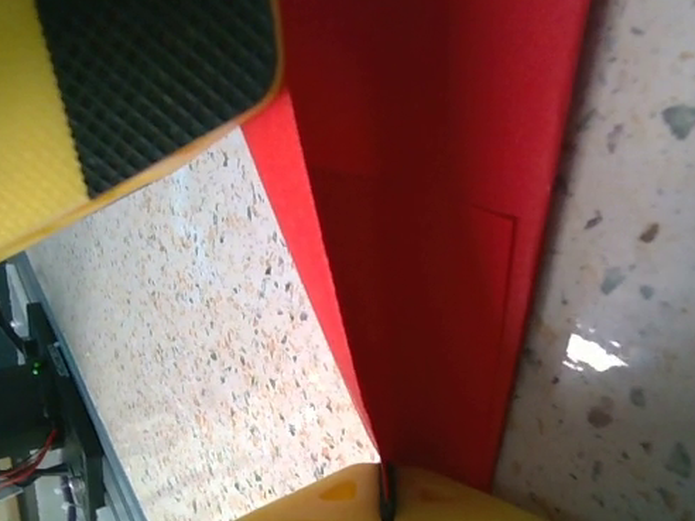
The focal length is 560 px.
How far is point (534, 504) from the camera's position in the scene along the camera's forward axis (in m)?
0.07

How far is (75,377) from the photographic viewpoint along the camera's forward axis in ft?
1.27

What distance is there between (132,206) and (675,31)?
0.20 m

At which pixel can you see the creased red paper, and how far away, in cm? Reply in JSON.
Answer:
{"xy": [423, 228], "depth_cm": 7.8}

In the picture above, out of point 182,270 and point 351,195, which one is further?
point 182,270

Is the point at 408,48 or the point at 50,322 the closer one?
the point at 408,48

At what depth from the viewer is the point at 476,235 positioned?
2.86 inches

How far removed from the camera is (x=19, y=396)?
38.8cm

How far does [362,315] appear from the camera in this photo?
0.274ft

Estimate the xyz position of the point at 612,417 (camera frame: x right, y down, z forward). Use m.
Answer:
(0.032, 0.019, 0.063)

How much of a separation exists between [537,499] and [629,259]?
0.119 feet

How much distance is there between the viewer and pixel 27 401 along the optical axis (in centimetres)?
38.9

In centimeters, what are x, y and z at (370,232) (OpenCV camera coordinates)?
(0.4, -0.4, 8.1)

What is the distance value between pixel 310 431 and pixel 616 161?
0.292 feet

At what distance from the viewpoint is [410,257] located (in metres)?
0.08

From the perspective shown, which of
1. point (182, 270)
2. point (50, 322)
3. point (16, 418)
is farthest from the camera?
point (50, 322)

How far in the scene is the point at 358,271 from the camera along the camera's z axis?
0.08 m
